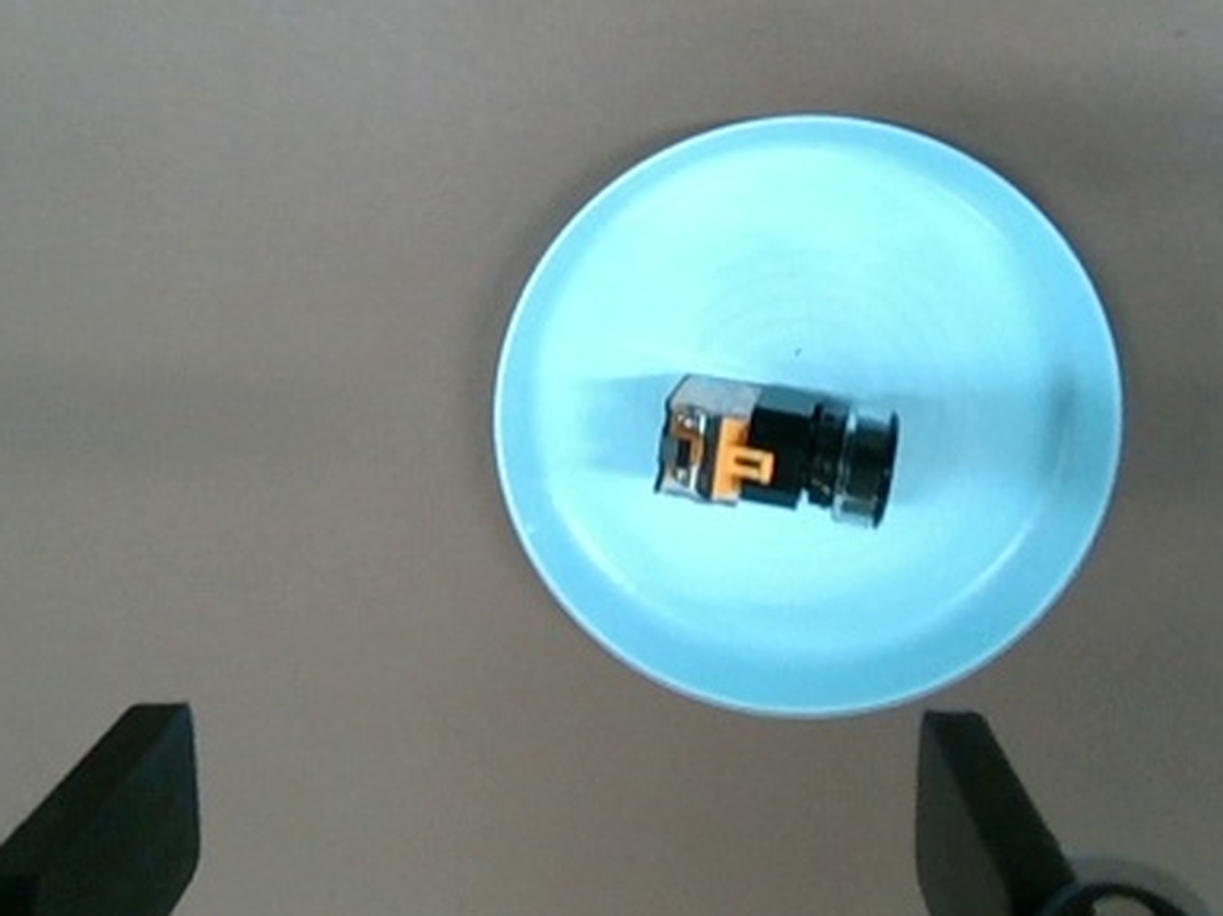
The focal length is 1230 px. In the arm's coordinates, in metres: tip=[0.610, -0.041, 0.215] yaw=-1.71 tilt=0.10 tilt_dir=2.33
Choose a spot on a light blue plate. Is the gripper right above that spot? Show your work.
Light blue plate: at (831, 255)
Going straight down, the gripper lands at: (645, 396)
Error right in the picture ≈ 0.058 m
Error up in the picture ≈ 0.043 m
Picture right, in the arm's axes = (cos(yaw), sin(yaw)) = (cos(-1.71), sin(-1.71)) = (-0.139, -0.990)
Picture up, in the arm's axes = (-sin(yaw), cos(yaw)) = (0.990, -0.139)
Move = error right · picture right + error up · picture up = 0.058 · (-0.139, -0.990) + 0.043 · (0.990, -0.139) = (0.035, -0.063) m
Target = tip + move = (0.610, -0.041) + (0.035, -0.063) = (0.645, -0.104) m
Distance to move = √(0.035² + (-0.063)²) = 0.072 m
Lined up (within 0.02 m)? 0.072 ≥ 0.02, so no
